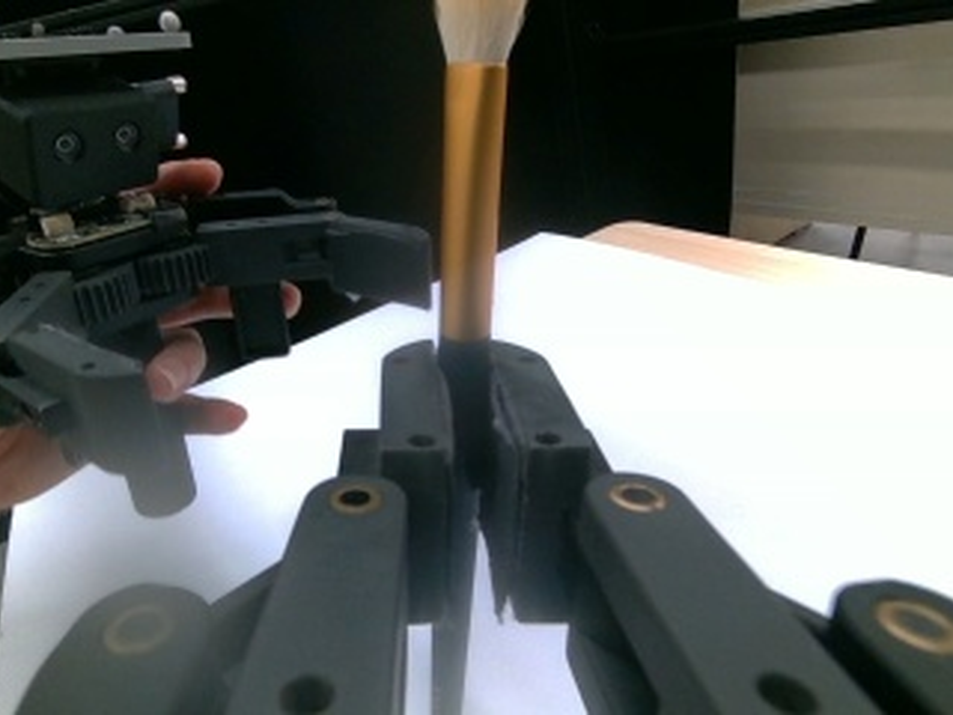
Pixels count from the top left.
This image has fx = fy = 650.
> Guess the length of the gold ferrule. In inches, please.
1.3
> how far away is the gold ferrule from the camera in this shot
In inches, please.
2.8
